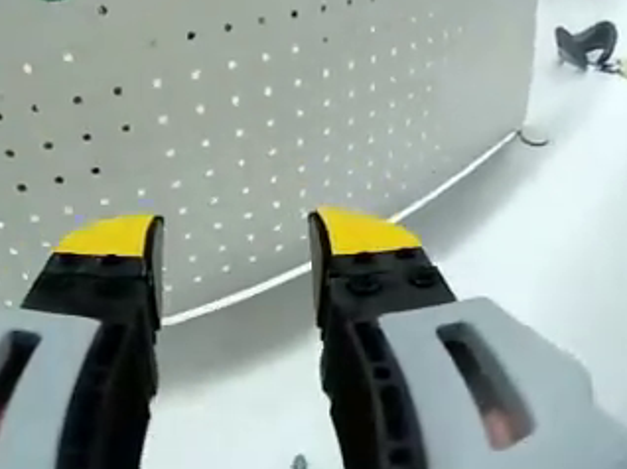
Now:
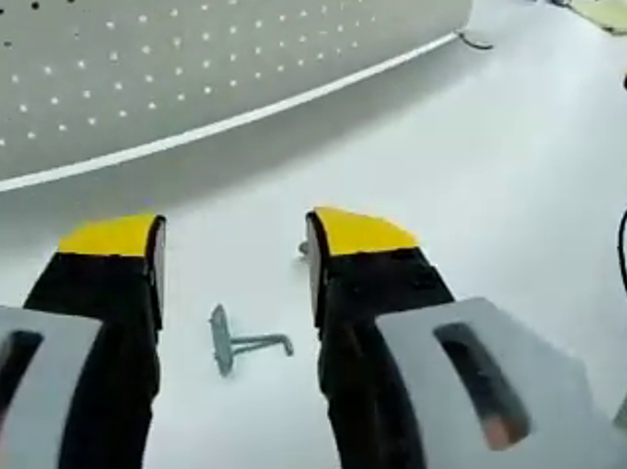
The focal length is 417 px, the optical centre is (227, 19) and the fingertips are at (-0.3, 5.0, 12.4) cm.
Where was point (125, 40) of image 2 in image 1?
[179, 199]
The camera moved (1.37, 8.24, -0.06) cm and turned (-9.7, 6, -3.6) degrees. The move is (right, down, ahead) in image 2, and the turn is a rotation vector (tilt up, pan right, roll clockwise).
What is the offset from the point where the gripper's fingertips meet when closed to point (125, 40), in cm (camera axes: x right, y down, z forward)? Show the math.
In image 1: (179, 199)
Lens distortion: too large to triangulate
Estimated depth ≈ 30.8 cm
Right of the camera ≈ -7.7 cm
Down from the camera ≈ 1.6 cm
From the fingertips = (right, down, depth) - fingertips = (-7.7, 1.6, 30.8) - (-0.3, 5.0, 12.4) = (-7.4, -3.4, 18.4) cm
Between the fingers? no
